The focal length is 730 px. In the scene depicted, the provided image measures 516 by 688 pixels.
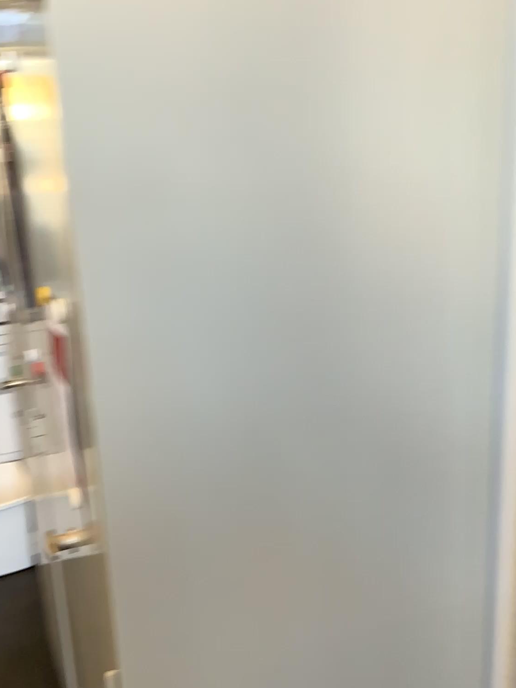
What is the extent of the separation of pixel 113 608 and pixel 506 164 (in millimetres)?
672

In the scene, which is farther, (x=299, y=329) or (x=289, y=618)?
(x=289, y=618)

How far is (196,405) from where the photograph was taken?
78 centimetres

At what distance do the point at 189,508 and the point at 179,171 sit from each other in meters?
0.36

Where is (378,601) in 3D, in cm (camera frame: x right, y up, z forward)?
(15, -33, 93)

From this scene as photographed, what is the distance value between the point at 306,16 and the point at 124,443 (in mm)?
466

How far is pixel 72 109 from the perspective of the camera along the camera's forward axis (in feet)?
2.19

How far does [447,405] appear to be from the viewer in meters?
0.92

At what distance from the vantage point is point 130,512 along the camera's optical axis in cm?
78

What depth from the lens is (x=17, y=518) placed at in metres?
2.88

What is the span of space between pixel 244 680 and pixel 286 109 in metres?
0.66

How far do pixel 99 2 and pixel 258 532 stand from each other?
1.88 feet

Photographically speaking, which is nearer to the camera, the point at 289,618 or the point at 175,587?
the point at 175,587

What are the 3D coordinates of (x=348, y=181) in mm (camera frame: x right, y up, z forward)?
(95, 172, 779)

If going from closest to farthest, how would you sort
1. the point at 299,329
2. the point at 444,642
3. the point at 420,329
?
the point at 299,329
the point at 420,329
the point at 444,642

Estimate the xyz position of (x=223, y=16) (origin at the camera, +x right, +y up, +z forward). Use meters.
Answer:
(-0.03, 0.31, 0.69)

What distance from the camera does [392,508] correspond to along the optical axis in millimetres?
910

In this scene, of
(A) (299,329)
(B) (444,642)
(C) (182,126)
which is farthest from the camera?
(B) (444,642)

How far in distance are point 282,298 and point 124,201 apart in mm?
195

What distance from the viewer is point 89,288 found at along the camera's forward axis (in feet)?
2.32

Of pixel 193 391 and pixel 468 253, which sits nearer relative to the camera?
pixel 193 391

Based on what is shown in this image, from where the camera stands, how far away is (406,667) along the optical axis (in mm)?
981

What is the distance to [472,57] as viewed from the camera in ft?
2.66
